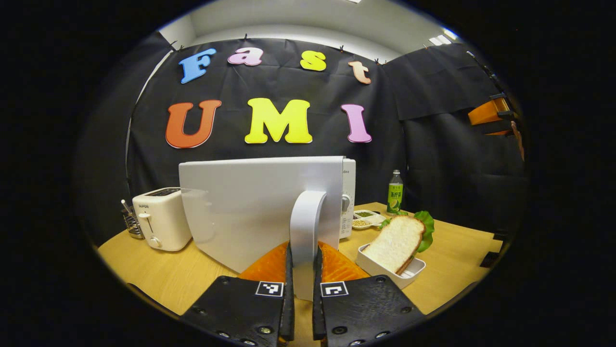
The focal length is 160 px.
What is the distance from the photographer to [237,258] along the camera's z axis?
0.599 feet

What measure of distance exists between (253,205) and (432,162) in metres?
1.055

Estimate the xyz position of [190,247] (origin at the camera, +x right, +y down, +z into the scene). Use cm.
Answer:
(-30.1, 21.1, 27.0)

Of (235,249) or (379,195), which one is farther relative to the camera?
(379,195)

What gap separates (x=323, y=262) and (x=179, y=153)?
32.24 inches

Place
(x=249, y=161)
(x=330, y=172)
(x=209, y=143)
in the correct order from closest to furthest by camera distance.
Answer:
1. (x=330, y=172)
2. (x=249, y=161)
3. (x=209, y=143)

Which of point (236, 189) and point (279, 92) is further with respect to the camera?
point (279, 92)

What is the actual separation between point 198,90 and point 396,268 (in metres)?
1.115

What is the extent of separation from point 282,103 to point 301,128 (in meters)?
0.193

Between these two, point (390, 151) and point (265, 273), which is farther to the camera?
point (390, 151)

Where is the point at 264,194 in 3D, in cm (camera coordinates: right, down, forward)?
(-4.2, 2.1, 15.0)

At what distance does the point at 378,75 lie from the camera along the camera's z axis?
923 mm

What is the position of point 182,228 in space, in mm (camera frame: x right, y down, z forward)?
(-320, 153, 276)

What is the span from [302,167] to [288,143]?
63.5cm

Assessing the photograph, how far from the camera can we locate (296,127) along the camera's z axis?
29.73 inches

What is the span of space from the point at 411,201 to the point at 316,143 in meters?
0.824

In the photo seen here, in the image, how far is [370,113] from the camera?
0.879 metres

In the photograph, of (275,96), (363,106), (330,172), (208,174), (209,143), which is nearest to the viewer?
(330,172)

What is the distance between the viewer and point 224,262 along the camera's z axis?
210mm

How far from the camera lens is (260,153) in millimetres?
704

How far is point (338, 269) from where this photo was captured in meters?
0.084

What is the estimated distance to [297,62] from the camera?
2.436 ft

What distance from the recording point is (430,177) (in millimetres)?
761
